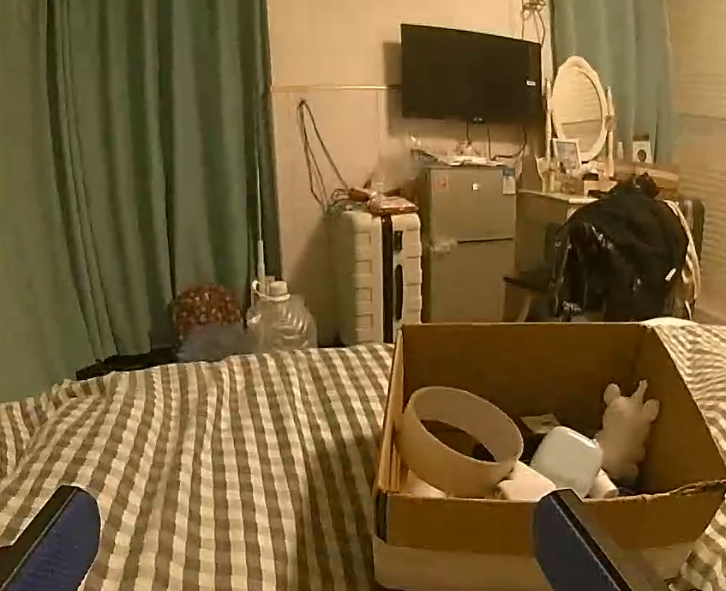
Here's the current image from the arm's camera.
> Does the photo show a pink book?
no
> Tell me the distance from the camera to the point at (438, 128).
Depth: 233.0 cm.
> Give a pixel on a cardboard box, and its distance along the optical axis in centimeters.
(478, 524), 26.0 cm
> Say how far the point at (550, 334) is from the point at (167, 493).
The distance is about 31.4 cm.
